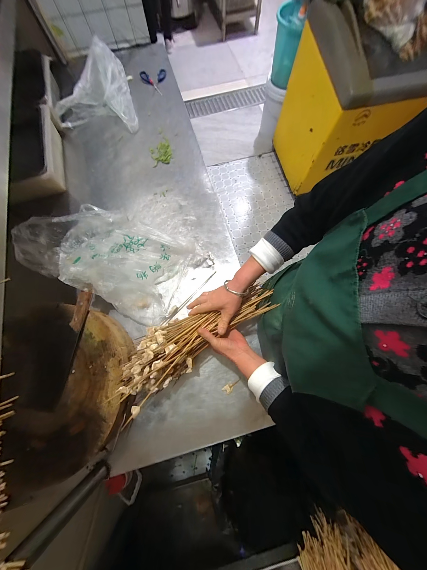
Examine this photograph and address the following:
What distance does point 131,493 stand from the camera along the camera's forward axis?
0.705 metres

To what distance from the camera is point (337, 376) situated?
0.212 meters

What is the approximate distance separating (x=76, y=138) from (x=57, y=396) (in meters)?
0.994

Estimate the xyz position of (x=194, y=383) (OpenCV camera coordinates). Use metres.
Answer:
(-0.054, 0.280, 0.538)

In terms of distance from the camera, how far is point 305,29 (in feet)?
3.348

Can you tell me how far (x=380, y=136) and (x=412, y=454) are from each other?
1645 millimetres

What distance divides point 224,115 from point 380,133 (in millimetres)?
1328

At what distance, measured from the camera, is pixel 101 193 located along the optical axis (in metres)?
0.715

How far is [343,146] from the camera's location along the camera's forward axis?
115.8cm

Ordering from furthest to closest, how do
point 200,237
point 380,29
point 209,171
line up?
point 209,171 → point 380,29 → point 200,237

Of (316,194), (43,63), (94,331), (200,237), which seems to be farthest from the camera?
(43,63)

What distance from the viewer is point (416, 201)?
0.178 metres

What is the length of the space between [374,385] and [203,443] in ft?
1.572

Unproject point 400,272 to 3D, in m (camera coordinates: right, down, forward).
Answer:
(0.179, -0.012, 0.180)

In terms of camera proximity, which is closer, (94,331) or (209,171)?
(94,331)

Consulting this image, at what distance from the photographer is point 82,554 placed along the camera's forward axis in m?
0.673

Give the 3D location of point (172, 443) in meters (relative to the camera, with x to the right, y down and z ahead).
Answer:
(-0.108, 0.412, 0.491)

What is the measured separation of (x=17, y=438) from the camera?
438 mm

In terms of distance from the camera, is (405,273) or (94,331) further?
(94,331)

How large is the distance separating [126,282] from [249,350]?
1.226ft

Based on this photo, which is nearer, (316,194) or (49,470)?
(316,194)

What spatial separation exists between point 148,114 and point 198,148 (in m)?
0.298

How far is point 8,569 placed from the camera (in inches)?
8.63
